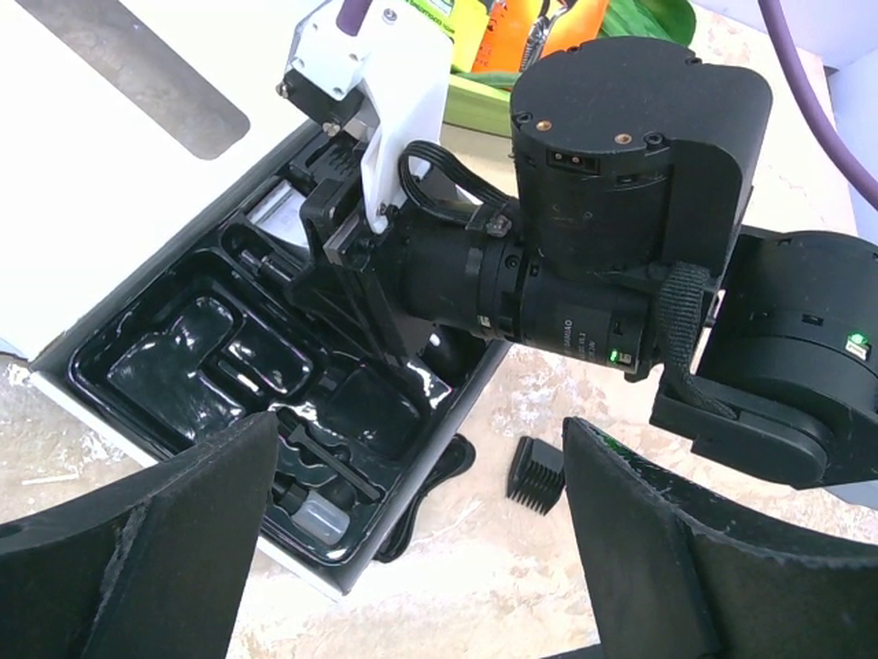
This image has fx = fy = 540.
To come at the comb from its side facing away from the gripper, should you approach it from its right or left, in the camera's view? Answer in JSON.
=> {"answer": "right"}
Moving the black moulded tray @ (196, 346) away from the photo's centre by pulling: which side is the puller on, right or left? Answer in JSON.
=> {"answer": "left"}
